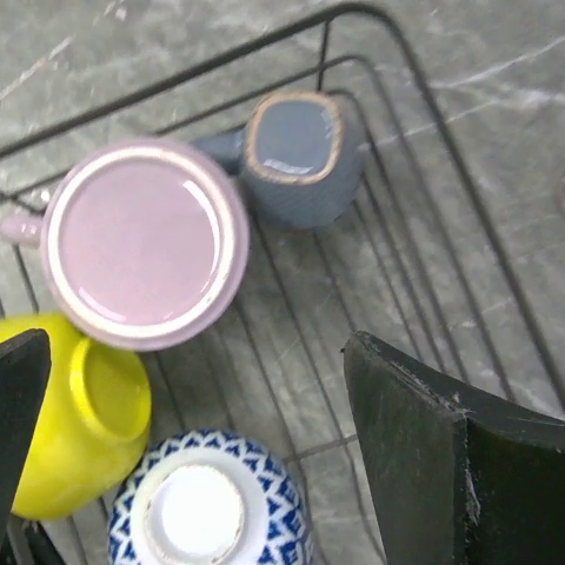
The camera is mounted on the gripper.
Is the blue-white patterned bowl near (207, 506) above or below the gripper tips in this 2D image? below
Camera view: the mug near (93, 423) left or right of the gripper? left
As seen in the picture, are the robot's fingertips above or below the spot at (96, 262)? below
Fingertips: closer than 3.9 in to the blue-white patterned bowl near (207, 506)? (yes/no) no
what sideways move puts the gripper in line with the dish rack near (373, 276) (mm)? right: 108 mm
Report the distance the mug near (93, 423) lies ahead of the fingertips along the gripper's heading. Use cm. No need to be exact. 2 cm
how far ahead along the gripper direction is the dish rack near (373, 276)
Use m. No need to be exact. 0.13 m
